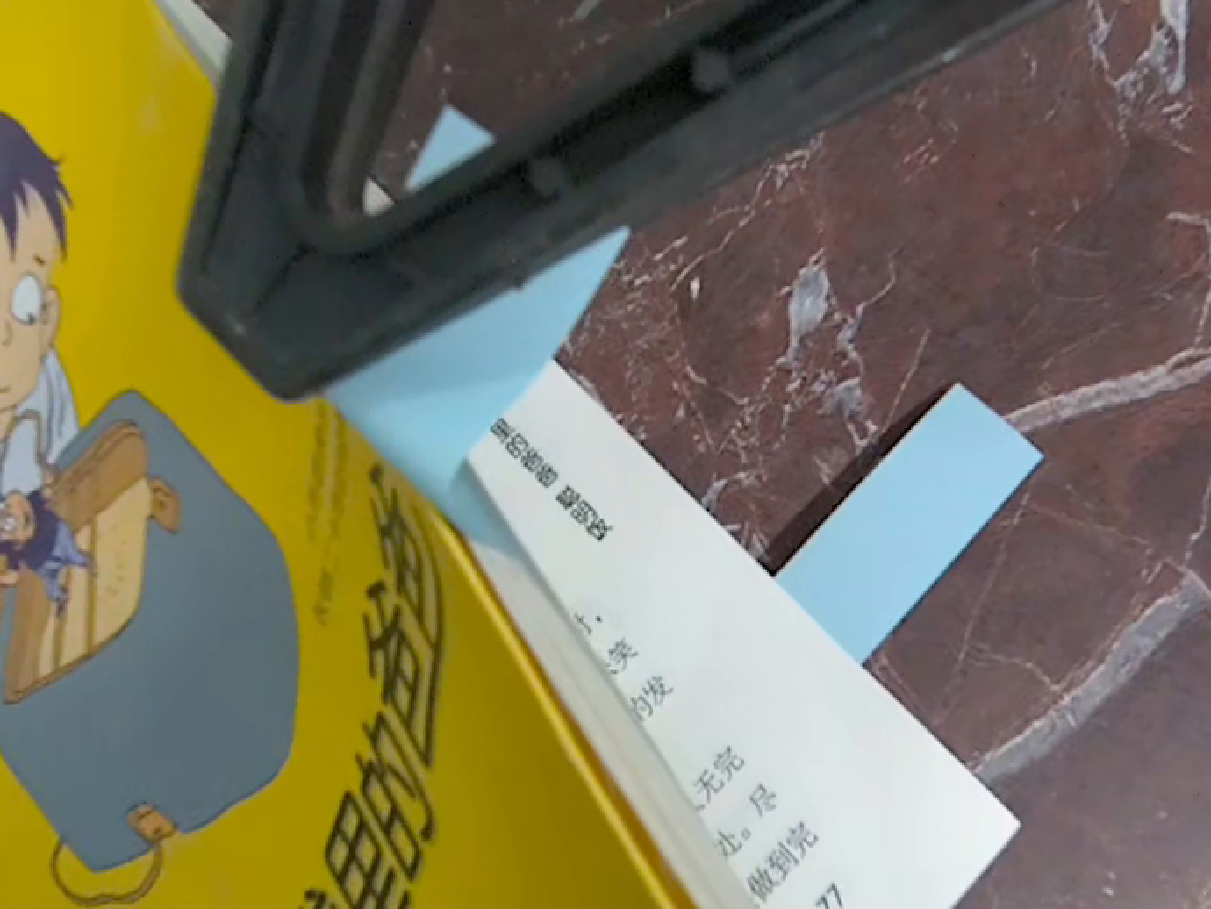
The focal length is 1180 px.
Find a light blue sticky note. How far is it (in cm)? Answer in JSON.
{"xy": [943, 479], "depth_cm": 21.1}
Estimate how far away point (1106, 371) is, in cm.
21.7
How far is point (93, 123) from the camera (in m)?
0.163
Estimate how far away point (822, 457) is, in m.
0.213
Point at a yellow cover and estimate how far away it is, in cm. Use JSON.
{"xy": [136, 757], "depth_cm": 16.7}
